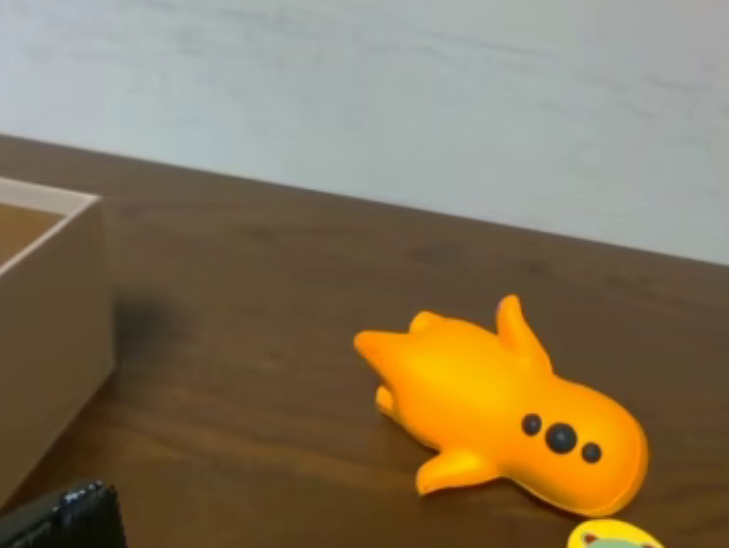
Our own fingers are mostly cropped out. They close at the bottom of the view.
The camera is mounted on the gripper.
1. What depth does the camera see the orange toy at? Round it. Spell it out.
thirty centimetres
2. How far is the orange toy laterally from where the fingertips are? Round it. Spell it out.
four centimetres to the right
